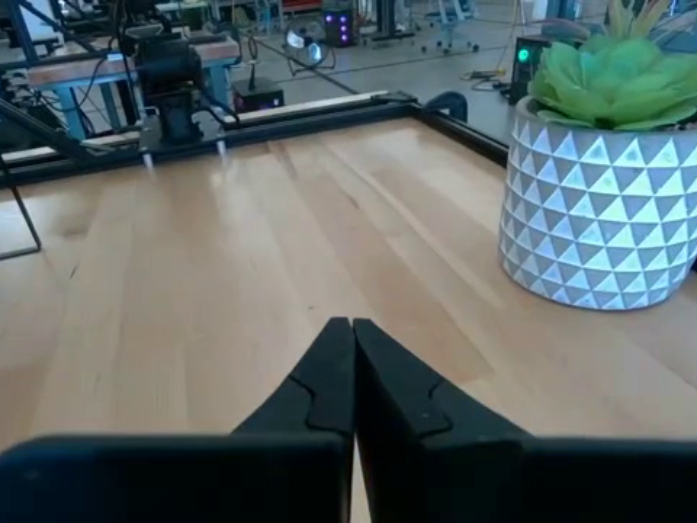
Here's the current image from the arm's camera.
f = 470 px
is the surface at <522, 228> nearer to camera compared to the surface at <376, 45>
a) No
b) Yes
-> b) Yes
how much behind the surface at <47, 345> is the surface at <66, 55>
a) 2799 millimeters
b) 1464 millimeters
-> b) 1464 millimeters
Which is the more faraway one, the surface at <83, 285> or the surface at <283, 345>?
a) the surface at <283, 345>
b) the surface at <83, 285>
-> b) the surface at <83, 285>
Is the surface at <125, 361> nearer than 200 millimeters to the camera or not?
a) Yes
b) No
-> b) No
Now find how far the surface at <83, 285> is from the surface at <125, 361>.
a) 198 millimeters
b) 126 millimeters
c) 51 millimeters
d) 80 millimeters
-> b) 126 millimeters
